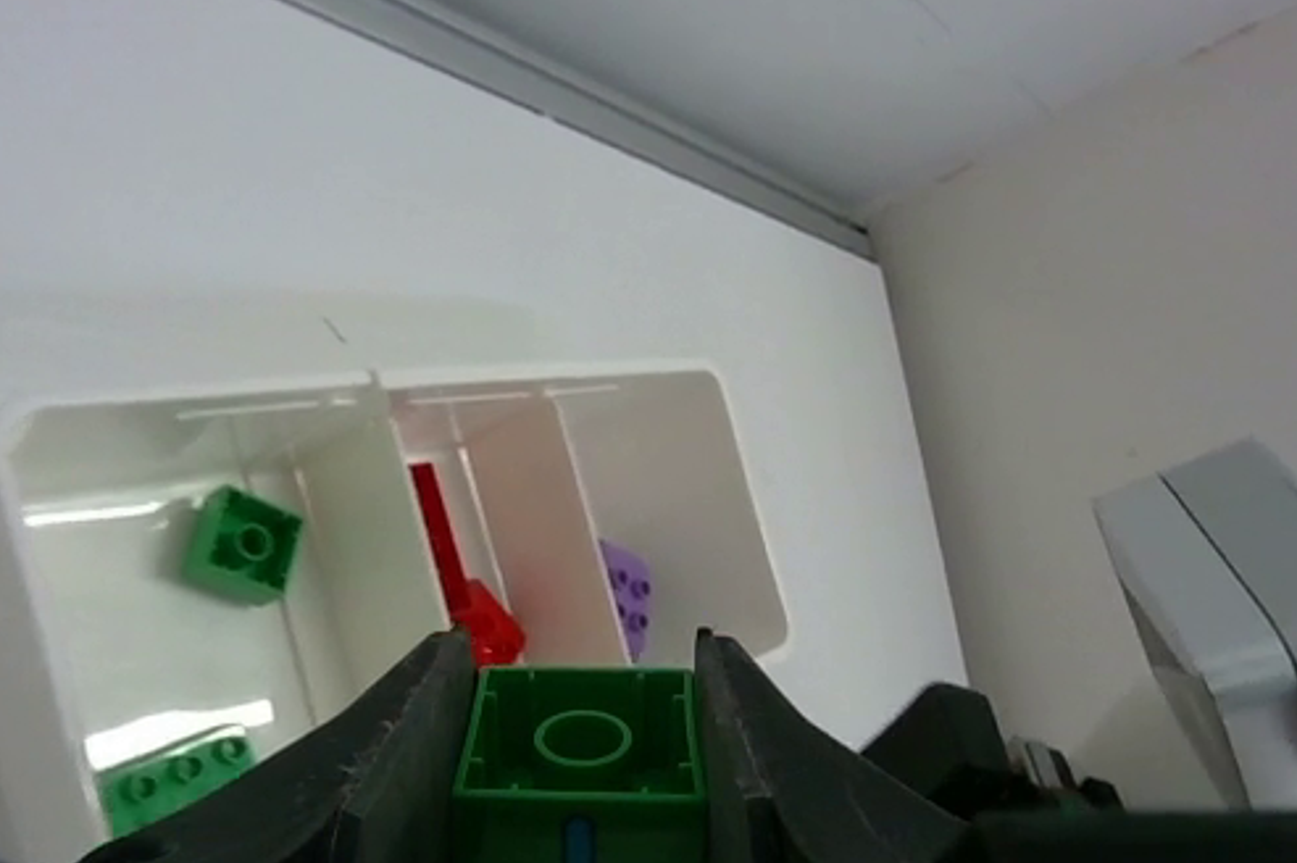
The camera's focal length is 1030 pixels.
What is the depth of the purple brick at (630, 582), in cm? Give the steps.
Actual size ≈ 4.5 cm
Edge pixels: (622, 548), (645, 643)
Apparent size = √((645 - 622)² + (643 - 548)²) = 98 px
Depth = focal length · actual size / apparent size = 1030 · 4.5 / 98 = 47.3 cm
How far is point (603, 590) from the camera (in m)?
0.43
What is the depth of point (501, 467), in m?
0.45
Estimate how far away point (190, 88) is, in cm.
40.9
